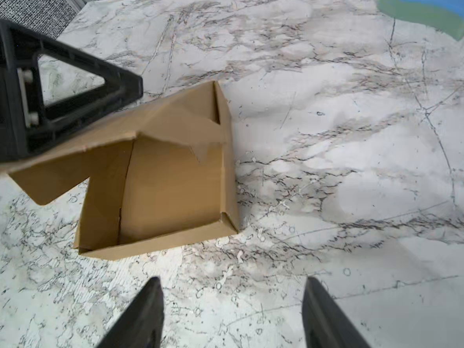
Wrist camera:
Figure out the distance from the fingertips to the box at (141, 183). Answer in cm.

Approx. 25.2 cm

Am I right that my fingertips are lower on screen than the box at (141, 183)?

Yes

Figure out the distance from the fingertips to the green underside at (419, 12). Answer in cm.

Approx. 36.3 cm

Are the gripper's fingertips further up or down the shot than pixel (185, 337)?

Up

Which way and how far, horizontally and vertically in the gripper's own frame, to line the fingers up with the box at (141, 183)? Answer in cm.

Left 10.9 cm / down 9.9 cm

